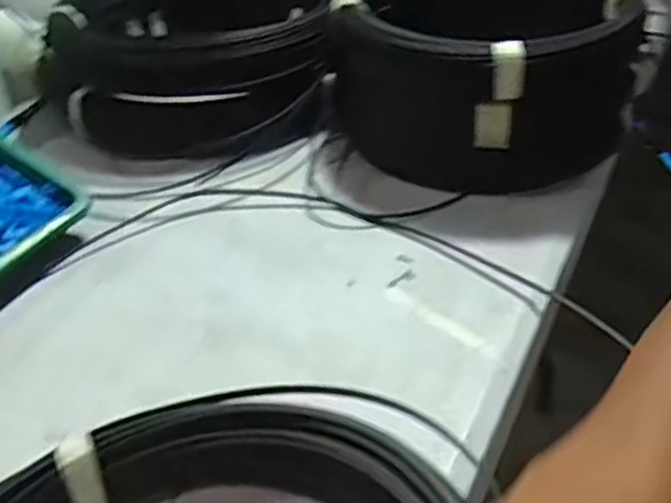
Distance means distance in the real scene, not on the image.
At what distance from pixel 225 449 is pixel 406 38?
1.071 ft

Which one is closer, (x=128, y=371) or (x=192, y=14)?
(x=128, y=371)

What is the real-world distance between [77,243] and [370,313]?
0.819 ft

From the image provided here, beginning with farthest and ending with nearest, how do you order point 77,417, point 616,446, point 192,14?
point 192,14 → point 77,417 → point 616,446

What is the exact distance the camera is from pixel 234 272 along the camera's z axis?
0.527 meters

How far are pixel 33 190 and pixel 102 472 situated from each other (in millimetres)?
276

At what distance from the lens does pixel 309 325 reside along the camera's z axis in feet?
1.580

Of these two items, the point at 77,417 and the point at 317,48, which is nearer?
the point at 77,417

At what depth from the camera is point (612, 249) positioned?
1507 mm

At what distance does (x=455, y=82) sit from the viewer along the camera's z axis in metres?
0.540

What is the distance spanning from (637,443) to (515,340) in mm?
214

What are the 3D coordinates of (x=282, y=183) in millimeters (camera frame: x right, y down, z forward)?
(-44, -57, 605)

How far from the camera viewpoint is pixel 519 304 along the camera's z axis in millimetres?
484

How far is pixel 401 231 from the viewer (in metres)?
0.555

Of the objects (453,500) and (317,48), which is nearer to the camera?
(453,500)

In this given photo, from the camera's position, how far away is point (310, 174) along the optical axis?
589mm

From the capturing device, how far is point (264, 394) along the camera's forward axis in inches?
15.06

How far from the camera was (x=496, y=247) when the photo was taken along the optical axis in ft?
1.724

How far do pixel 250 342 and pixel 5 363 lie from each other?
0.489ft

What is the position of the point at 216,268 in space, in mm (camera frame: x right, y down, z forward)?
(-85, 11, 531)

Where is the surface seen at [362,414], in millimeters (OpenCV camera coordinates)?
(14, 80, 362)

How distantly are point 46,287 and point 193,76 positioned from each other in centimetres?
23.3

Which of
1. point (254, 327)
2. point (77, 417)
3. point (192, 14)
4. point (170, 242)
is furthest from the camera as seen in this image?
point (192, 14)
